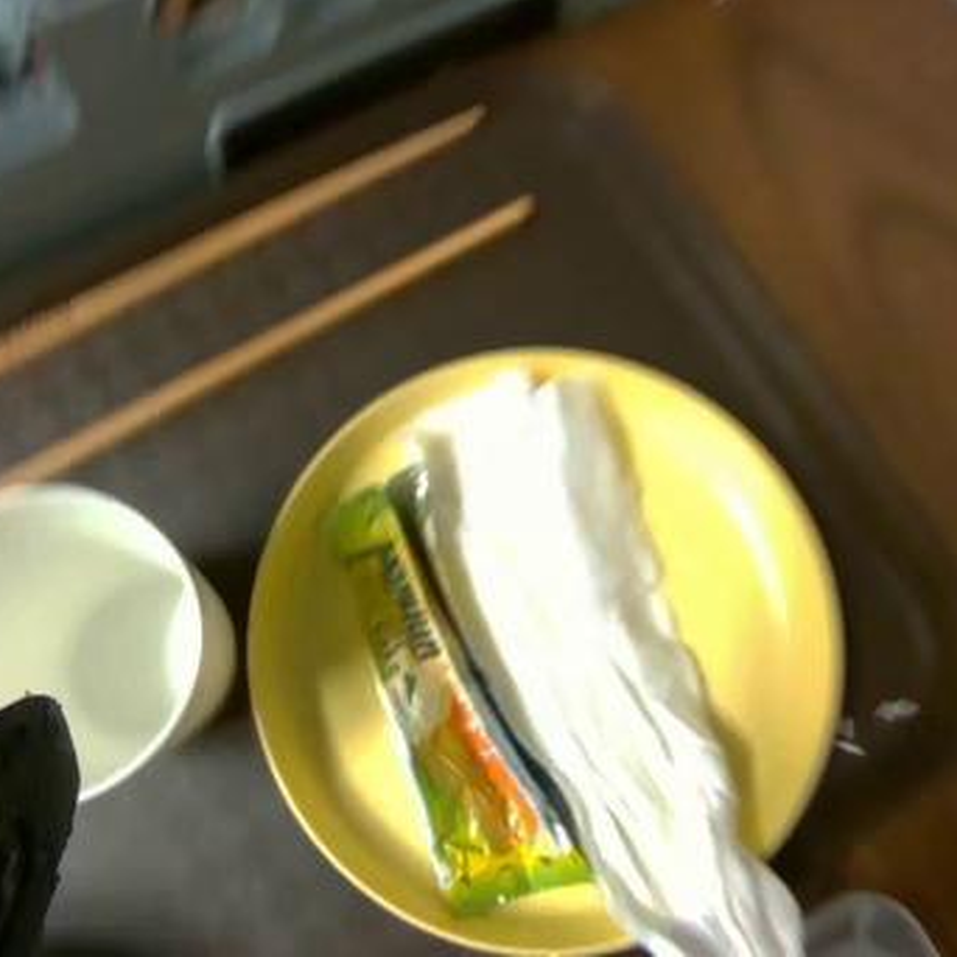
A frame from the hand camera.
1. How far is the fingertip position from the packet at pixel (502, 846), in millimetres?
I'd put it at 198 mm.
